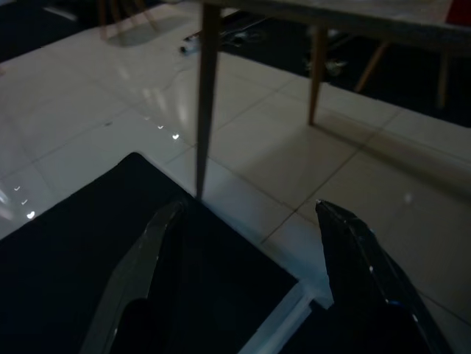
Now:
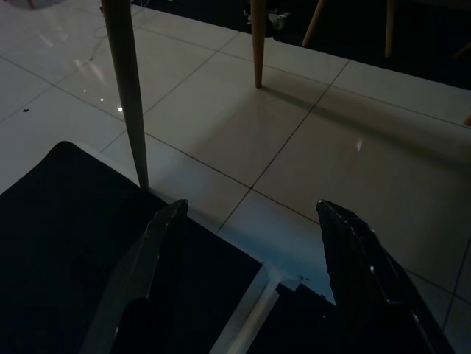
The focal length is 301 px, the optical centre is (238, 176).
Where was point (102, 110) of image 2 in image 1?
[169, 131]
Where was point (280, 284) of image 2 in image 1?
[313, 300]
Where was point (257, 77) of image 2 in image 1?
[309, 115]
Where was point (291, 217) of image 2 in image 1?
hidden
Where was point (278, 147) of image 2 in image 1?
[324, 178]
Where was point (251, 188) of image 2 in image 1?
[294, 211]
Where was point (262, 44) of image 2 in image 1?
[317, 88]
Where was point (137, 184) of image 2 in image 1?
[193, 196]
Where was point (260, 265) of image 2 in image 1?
[296, 281]
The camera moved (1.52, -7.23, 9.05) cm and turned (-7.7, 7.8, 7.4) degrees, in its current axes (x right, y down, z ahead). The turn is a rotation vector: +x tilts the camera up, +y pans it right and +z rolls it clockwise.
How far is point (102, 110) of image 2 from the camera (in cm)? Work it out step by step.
Match in image 1: (169, 131)
Lens distortion: small
Corrected for the turn = (169, 131) rotated by (7.7, -7.8, -7.4) degrees = (113, 98)
Disparity in y = 98 - 110 = -12 px
Pixels from centre = 98 - 176 = -78 px
Depth = (focal length * move down - pixels from centre * move ahead) / disparity = (301 * (-7.23) - (-78) * 9.05) / (-12) = (-2176.23 - (-705.9)) / (-12) = -1470.33 / (-12) = 122.5 cm
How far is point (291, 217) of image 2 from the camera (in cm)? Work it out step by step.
Match in image 1: hidden, so can't triangulate
Depth by eye ≈ 87.0 cm
